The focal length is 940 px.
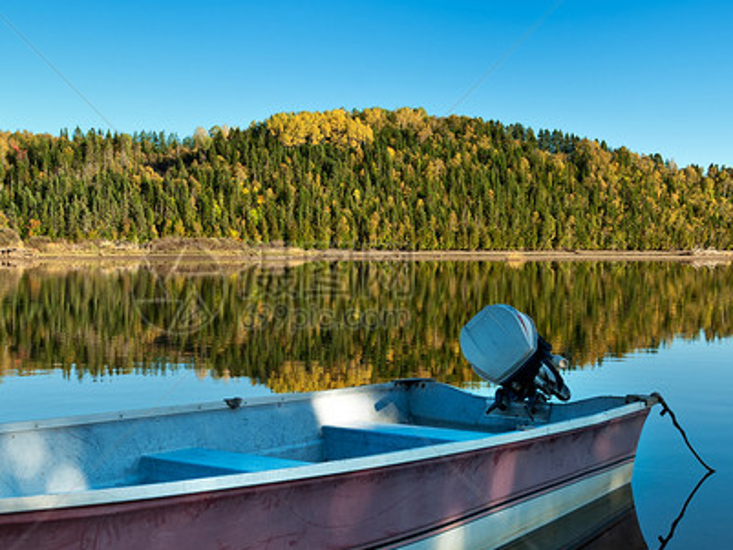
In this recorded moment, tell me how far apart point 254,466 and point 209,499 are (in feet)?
4.66

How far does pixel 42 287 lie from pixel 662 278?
45655 millimetres

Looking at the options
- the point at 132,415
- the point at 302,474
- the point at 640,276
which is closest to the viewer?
the point at 302,474

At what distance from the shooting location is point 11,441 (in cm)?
724

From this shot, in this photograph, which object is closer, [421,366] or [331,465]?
[331,465]

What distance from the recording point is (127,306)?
3917 cm

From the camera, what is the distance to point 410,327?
31.2 meters

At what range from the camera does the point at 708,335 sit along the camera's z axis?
99.0 feet

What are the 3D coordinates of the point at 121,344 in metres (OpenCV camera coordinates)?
(-6.87, 1.96, 25.76)

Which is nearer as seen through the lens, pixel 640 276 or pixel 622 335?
pixel 622 335

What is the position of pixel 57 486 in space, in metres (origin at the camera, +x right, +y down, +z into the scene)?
(-2.49, 1.72, 7.35)

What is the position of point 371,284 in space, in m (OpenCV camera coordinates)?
(0.27, 0.64, 61.83)

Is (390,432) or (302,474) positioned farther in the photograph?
(390,432)

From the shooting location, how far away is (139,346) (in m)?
25.3

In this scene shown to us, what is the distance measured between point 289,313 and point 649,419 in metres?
22.1

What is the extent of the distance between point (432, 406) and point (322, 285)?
47.1m

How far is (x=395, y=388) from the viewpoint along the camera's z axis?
38.7 ft

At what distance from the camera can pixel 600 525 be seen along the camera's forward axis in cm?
1045

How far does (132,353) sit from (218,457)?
54.8 feet

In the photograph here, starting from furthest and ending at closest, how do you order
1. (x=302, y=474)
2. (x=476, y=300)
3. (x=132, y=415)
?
(x=476, y=300) → (x=132, y=415) → (x=302, y=474)

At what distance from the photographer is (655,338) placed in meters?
28.9

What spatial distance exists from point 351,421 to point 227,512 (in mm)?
4753

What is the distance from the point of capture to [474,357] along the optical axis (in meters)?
11.1
